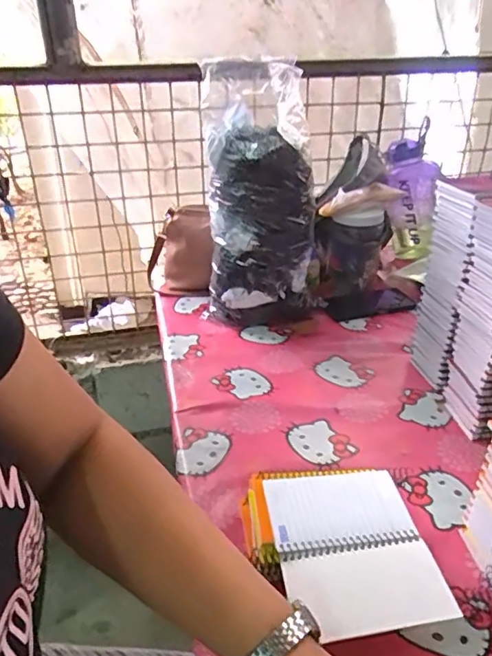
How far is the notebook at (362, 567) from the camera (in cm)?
47.0
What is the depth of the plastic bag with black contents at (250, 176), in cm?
84.4
